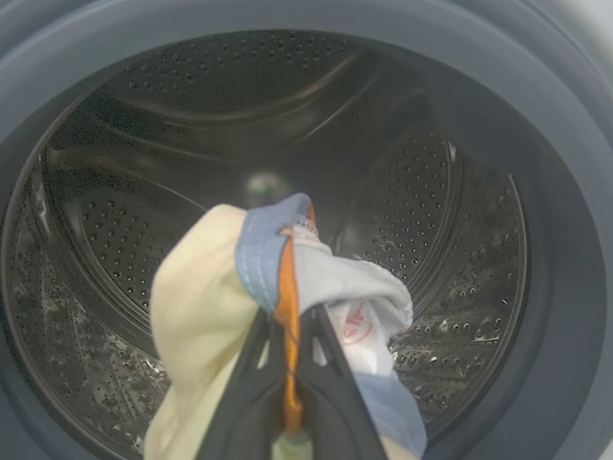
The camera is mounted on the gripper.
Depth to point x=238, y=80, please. approximately 43.5 cm
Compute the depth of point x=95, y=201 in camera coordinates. approximately 48.3 cm
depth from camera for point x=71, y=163 approximately 46.7 cm
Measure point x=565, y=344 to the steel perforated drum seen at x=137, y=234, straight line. approximately 43.9 cm
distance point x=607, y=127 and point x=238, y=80 approximately 34.9 cm
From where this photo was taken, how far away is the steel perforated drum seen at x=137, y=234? approximately 49.7 cm
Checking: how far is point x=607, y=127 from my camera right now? approximately 15.1 cm
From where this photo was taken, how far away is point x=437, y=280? approximately 55.1 cm
